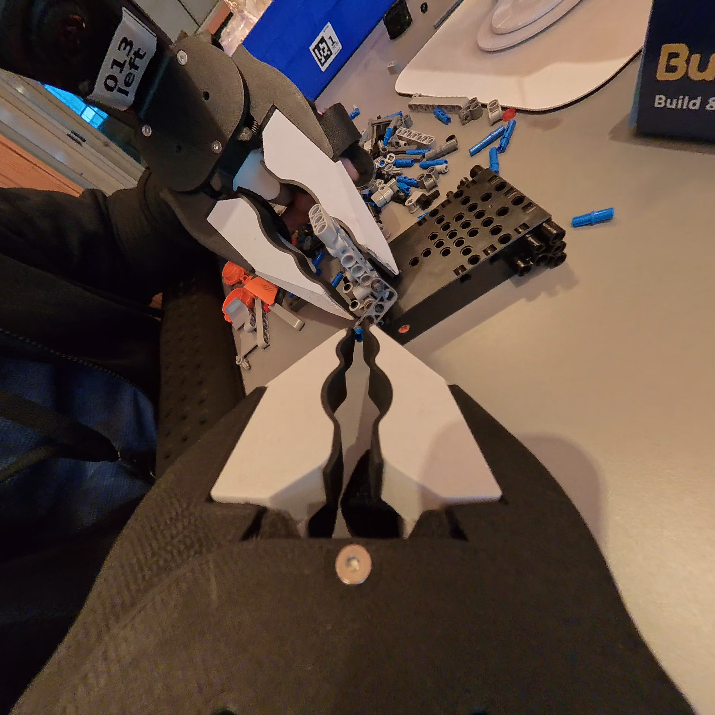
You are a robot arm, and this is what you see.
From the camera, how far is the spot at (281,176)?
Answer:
Approx. 16.1 centimetres
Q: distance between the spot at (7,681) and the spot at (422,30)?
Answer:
Approx. 61.4 centimetres
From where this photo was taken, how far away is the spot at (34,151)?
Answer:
Approx. 318.6 centimetres
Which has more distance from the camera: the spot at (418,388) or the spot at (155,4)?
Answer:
The spot at (155,4)
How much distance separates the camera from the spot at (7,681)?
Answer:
Approx. 14.9 centimetres
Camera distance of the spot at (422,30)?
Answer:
Approx. 33.8 centimetres
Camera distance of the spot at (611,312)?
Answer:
Approx. 12.8 centimetres
